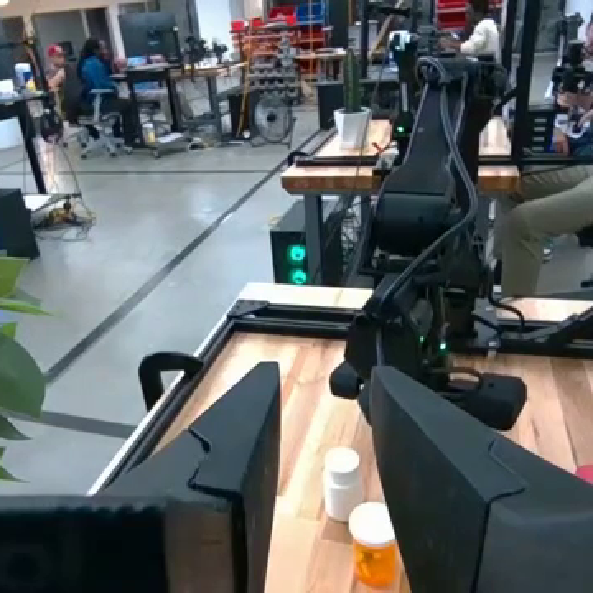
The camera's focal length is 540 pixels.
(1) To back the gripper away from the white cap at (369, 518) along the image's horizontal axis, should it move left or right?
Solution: left
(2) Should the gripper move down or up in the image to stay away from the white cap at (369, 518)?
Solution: up
